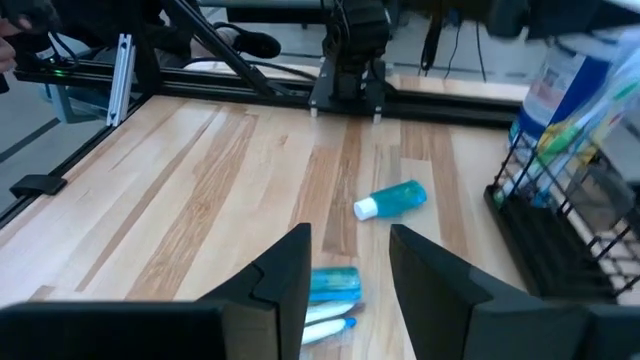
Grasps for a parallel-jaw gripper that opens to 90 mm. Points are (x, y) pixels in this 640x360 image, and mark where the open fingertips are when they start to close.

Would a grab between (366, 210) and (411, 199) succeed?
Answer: No

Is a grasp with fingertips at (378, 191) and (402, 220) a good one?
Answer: Yes

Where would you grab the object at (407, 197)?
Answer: [[379, 184], [406, 226]]

